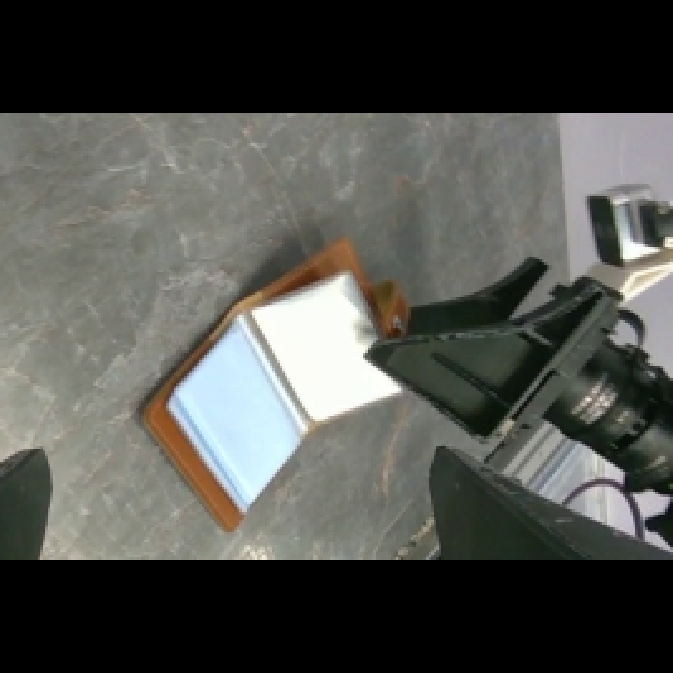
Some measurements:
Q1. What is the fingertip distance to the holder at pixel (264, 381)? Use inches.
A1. Around 9.5 inches.

